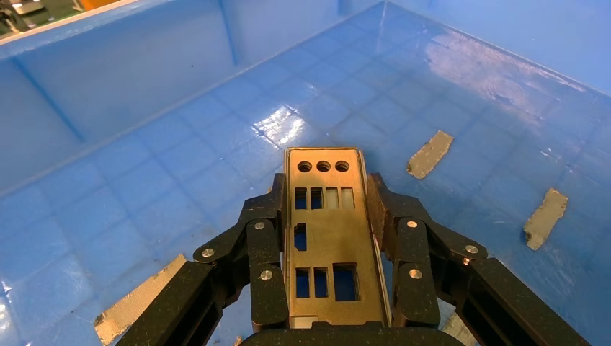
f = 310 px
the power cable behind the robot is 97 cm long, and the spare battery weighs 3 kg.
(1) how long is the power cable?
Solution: 97 cm
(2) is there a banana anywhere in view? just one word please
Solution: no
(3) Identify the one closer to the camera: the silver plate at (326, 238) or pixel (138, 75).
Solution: the silver plate at (326, 238)
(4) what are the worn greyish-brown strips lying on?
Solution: they're on the bottom of the blue plastic bin.
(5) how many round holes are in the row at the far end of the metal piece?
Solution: there are three round holes.
